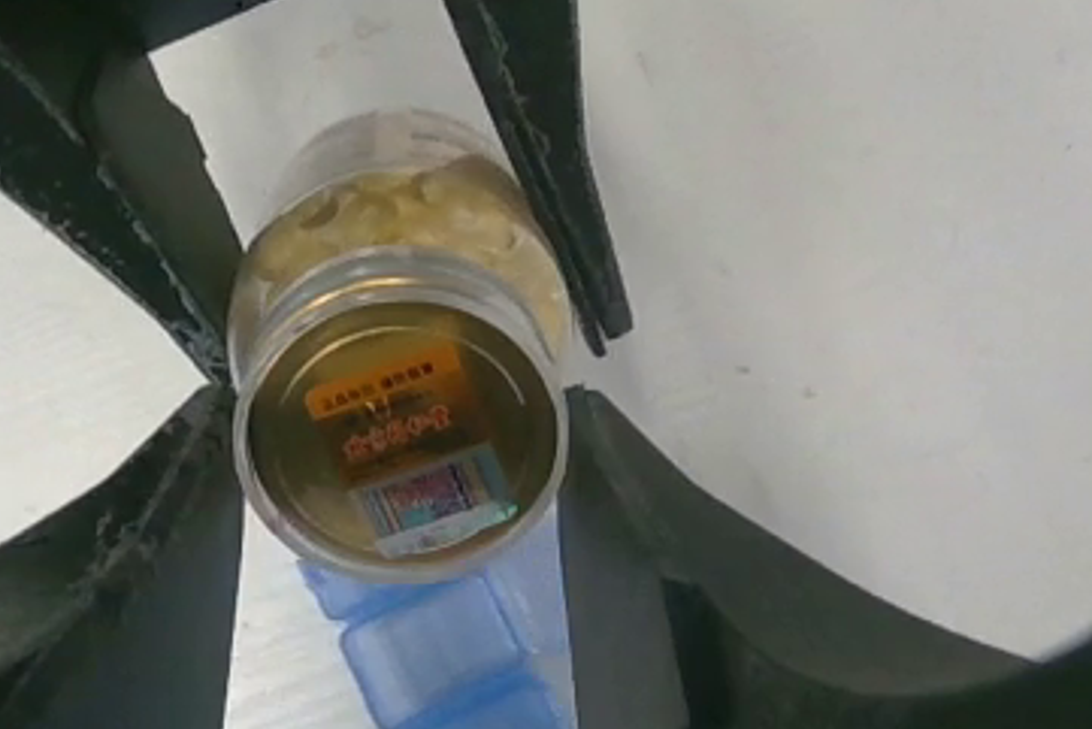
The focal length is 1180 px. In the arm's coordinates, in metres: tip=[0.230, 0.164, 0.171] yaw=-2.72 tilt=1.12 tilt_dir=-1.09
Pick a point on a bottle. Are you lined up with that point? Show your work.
Bottle: at (400, 316)
Going straight down, the gripper lands at: (404, 417)
Gap right in the image ≈ 0.001 m
Gap up in the image ≈ 0.010 m
Image right, in the arm's axes = (cos(yaw), sin(yaw)) = (cos(-2.72), sin(-2.72)) = (-0.912, -0.409)
Image up, in the arm's axes = (-sin(yaw), cos(yaw)) = (0.409, -0.912)
Move = gap right × image right + gap up × image up = 0.001 × (-0.912, -0.409) + 0.010 × (0.409, -0.912) = (0.003, -0.010) m
Target = tip + move = (0.230, 0.164) + (0.003, -0.010) = (0.233, 0.154) m
Distance to move = √(0.003² + (-0.010)²) = 0.010 m
Lined up (within 0.02 m)? 0.010 < 0.02, so yes
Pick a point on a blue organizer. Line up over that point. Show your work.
Blue organizer: at (461, 663)
Going straight down, the gripper lands at: (404, 417)
Gap right in the image ≈ -0.007 m, ignoring height (the point only appears right of the landing spot because of the viewpoint)
Gap up in the image ≈ -0.041 m
Image right, in the arm's axes = (cos(yaw), sin(yaw)) = (cos(-2.72), sin(-2.72)) = (-0.912, -0.409)
Image up, in the arm's axes = (-sin(yaw), cos(yaw)) = (0.409, -0.912)
Move = gap right × image right + gap up × image up = -0.007 × (-0.912, -0.409) + (-0.041) × (0.409, -0.912) = (-0.010, 0.040) m
Target = tip + move = (0.230, 0.164) + (-0.010, 0.040) = (0.220, 0.204) m
Distance to move = √((-0.010)² + 0.040²) = 0.041 m
Lined up already (within 0.02 m)? 0.041 ≥ 0.02, so no
